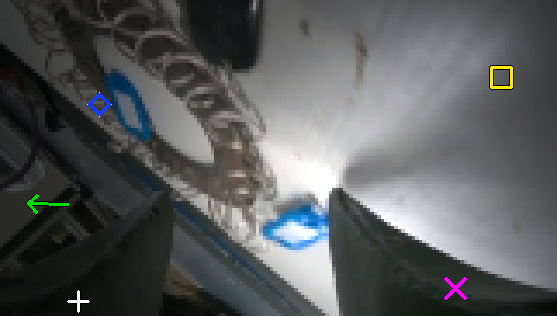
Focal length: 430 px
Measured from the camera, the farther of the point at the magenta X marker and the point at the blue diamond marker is the point at the blue diamond marker.
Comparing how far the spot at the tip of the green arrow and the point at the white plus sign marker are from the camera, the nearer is the point at the white plus sign marker.
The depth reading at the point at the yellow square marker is 3.2 in.
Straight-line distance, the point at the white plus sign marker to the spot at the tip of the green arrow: 111.4 in.
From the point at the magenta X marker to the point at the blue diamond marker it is 10.1 in.
